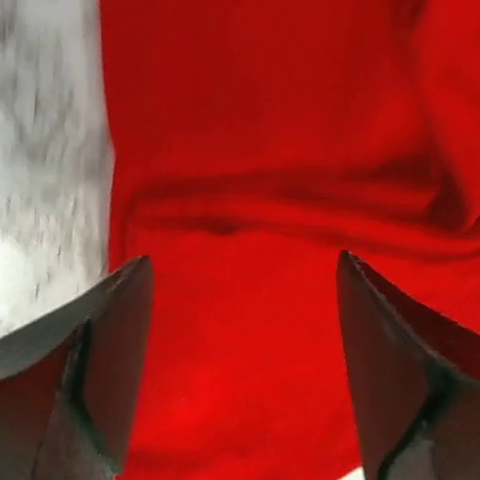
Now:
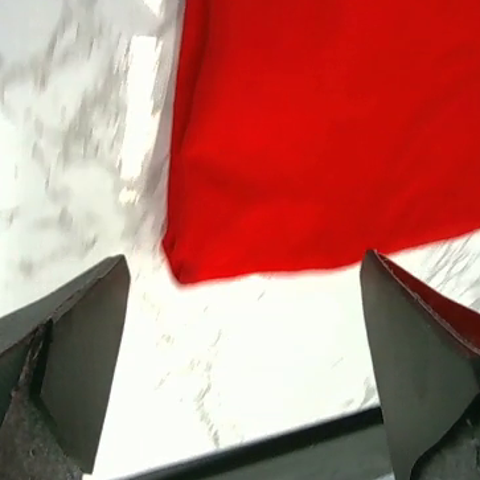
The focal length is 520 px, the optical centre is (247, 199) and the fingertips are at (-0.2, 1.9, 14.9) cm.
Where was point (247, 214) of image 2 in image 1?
[192, 477]
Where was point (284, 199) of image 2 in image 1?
[231, 455]
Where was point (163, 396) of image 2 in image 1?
out of view
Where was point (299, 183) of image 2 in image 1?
[246, 439]
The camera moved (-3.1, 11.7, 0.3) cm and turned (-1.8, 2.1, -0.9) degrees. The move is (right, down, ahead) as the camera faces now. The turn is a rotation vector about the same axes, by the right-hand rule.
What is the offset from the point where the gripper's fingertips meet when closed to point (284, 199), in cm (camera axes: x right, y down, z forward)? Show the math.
Same point in image 1: (231, 455)
Lens distortion: small
Without the rotation = (231, 455) rotated by (1.8, -2.1, 0.9) degrees = (208, 435)
Disparity in y = 435 - 199 = 236 px
Pixels from centre = 435 - 199 = 236 px
Depth = (focal length * move down - pixels from centre * move ahead) / disparity = (520 * 11.7 - 236 * 0.3) / 236 = (6084 - 70.8) / 236 = 6013.2 / 236 = 25.5 cm
Right of the camera = (x - centre x) * depth / focal length = (284 - 247) * 25.5 / 520 = 1.8 cm
Down from the camera = (y - centre y) * depth / focal length = (199 - 199) * 25.5 / 520 = 0.0 cm
Offset = (right, down, depth) - fingertips = (1.8, 0.0, 25.5) - (-0.2, 1.9, 14.9) = (2.0, -1.9, 10.6) cm
Is that point where the fingertips would close? no
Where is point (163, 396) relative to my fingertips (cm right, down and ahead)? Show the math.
Same point in image 1: out of view, so can't triangulate
Depth ≈ 33.5 cm
Right of the camera = (x - centre x) * depth / focal length = (163 - 247) * 33.5 / 520 = -5.4 cm
Down from the camera = (y - centre y) * depth / focal length = (396 - 199) * 33.5 / 520 = 12.7 cm
Offset = (right, down, depth) - fingertips = (-5.4, 12.7, 33.5) - (-0.2, 1.9, 14.9) = (-5.2, 10.8, 18.6) cm
Is that point where the fingertips would close? no
